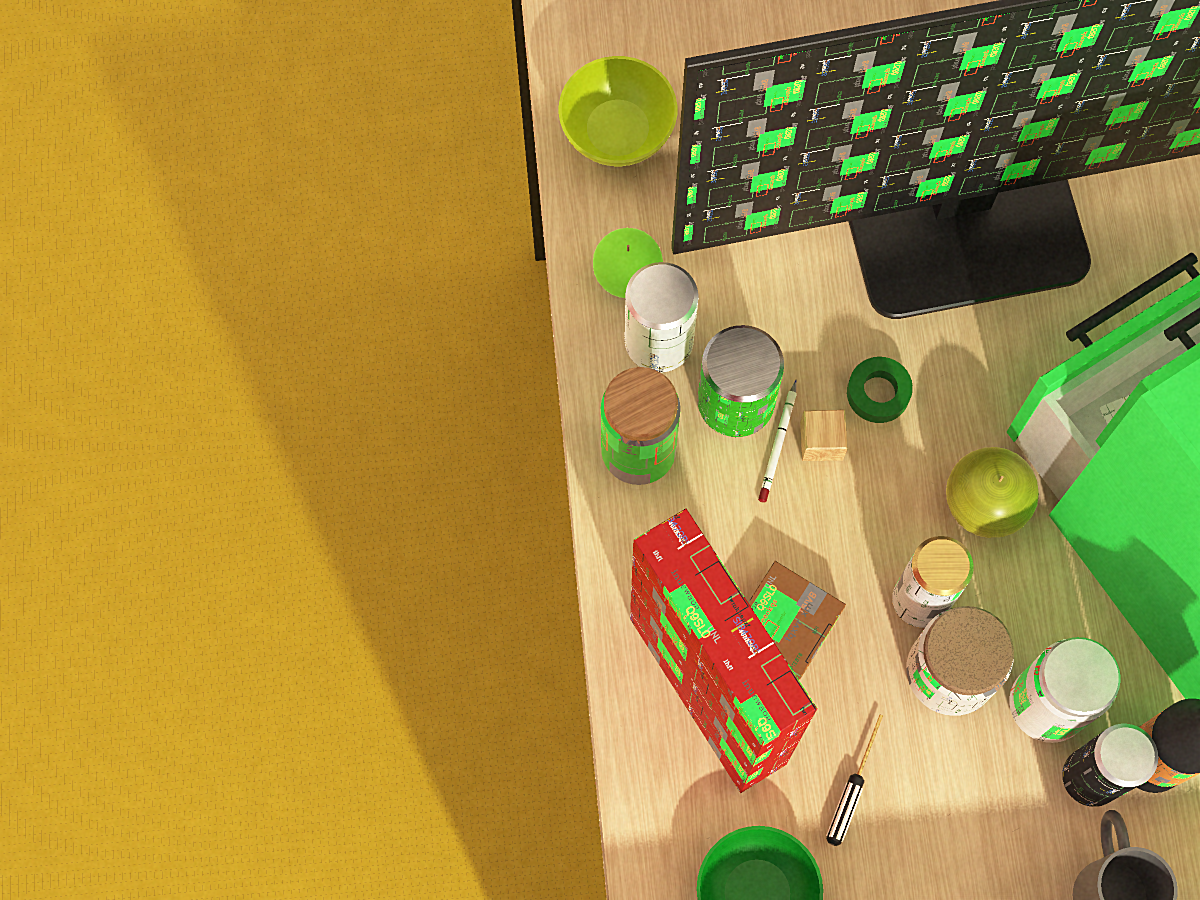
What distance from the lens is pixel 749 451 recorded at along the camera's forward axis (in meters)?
1.89

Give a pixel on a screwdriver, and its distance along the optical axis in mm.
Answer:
[849, 799], 1772 mm

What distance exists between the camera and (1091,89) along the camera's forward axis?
5.604ft

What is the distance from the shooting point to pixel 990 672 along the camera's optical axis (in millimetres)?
1719

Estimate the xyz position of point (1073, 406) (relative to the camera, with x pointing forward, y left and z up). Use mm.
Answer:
(1845, -438, 40)

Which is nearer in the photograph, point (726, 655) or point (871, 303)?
point (726, 655)

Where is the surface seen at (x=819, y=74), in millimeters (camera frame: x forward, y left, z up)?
(1578, -174, 297)

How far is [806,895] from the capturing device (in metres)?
1.75

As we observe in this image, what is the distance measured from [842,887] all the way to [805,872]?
0.132 feet

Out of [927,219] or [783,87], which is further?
[927,219]

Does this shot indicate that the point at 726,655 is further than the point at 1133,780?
No

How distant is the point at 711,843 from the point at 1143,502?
48.2cm

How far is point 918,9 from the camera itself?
2.03 metres

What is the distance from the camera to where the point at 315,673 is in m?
2.70

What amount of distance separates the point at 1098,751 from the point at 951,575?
190 millimetres

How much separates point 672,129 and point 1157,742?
0.73 meters

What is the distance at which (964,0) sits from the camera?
202.9cm

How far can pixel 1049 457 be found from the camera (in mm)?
1822
